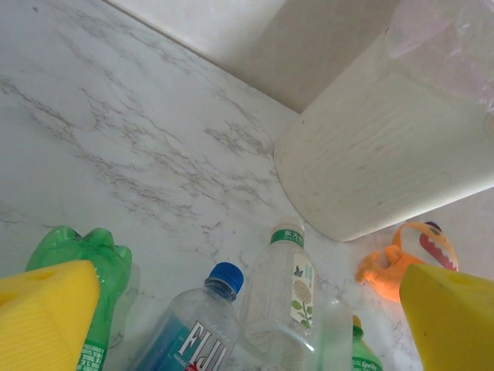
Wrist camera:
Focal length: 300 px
Q: Which appears later when sweeping across the photo from right to left, the green bottle at (114, 272) or the Fiji bottle at (193, 325)?
A: the green bottle
Q: Suppose the green bottle at (114, 272) stays put and the Fiji bottle at (193, 325) is blown away from it. Would the Fiji bottle at (193, 325) drift to the right in the photo?
A: yes
